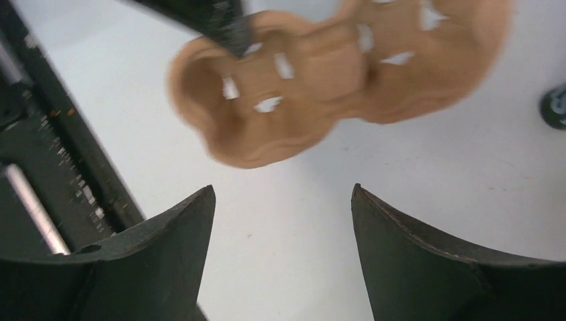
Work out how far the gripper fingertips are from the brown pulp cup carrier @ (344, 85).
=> Roughly 8.9 centimeters
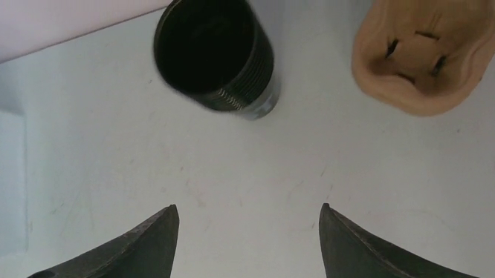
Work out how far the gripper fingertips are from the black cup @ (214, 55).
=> Roughly 18.1 centimeters
